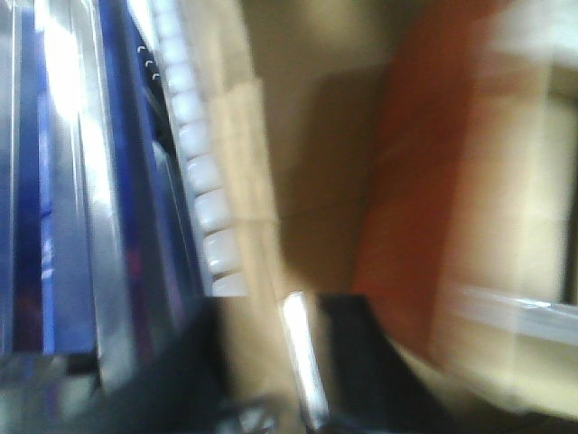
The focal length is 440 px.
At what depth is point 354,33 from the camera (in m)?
0.36

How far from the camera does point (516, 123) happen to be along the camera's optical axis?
16.7cm

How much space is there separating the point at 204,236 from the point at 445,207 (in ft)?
0.59

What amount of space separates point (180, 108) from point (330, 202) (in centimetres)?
14.1

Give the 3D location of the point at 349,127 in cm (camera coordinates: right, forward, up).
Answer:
(5.4, 34.0, 5.2)

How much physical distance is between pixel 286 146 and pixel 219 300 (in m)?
0.23

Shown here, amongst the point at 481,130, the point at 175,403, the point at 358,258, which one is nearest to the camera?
the point at 175,403

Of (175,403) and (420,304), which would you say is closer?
(175,403)

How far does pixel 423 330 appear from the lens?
188 millimetres

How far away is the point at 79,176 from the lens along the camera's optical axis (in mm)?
342

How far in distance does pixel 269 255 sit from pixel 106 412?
242 mm

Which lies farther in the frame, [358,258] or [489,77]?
[358,258]

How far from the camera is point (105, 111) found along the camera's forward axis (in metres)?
0.36

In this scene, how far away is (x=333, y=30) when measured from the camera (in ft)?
1.19

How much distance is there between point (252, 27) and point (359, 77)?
95mm

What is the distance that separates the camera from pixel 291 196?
0.32 metres

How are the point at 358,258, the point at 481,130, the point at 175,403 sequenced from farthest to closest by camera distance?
the point at 358,258
the point at 481,130
the point at 175,403

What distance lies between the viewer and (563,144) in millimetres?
319

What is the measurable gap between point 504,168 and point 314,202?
0.534ft

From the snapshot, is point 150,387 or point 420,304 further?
point 420,304

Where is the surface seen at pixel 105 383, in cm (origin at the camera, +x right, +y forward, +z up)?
(-10.9, 28.2, -11.8)

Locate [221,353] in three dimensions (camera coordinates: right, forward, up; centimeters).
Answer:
(-1.2, 9.5, -3.3)

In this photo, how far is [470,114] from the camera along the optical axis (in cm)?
18.1
